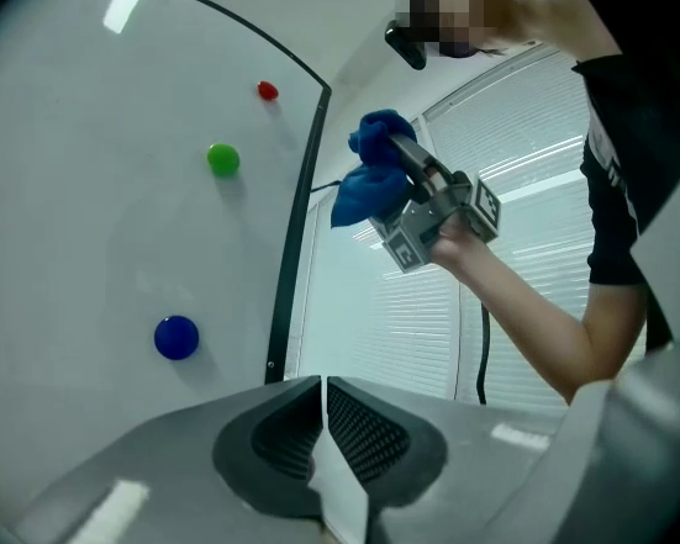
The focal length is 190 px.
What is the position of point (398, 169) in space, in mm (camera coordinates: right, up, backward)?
(74, 128, -216)

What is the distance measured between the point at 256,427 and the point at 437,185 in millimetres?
259

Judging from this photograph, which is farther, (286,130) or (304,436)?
(286,130)

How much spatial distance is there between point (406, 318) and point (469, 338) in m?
0.23

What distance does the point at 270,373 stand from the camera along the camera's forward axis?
0.15 meters

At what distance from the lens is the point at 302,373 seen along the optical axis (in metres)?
1.07

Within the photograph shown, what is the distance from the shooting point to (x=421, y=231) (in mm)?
209

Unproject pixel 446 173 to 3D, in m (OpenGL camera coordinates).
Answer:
(0.127, 0.117, -0.196)

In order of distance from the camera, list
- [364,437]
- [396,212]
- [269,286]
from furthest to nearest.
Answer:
1. [396,212]
2. [269,286]
3. [364,437]

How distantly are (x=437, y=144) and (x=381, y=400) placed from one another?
96.7cm

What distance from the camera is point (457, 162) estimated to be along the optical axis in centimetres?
61.1

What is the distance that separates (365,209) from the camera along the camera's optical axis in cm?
22.4

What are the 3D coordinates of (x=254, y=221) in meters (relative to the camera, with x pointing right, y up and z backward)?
(-0.078, 0.048, -0.159)

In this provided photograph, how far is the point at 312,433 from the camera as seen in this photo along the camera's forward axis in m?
0.08

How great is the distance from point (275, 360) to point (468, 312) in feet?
1.78

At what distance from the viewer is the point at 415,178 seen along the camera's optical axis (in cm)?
21.9

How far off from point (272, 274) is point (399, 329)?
2.027ft

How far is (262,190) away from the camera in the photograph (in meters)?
0.17

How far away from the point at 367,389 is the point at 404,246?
18.3 centimetres

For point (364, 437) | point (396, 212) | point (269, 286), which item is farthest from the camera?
point (396, 212)

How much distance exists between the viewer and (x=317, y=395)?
0.303ft

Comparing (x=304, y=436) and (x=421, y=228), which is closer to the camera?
(x=304, y=436)

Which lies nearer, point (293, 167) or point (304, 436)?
point (304, 436)
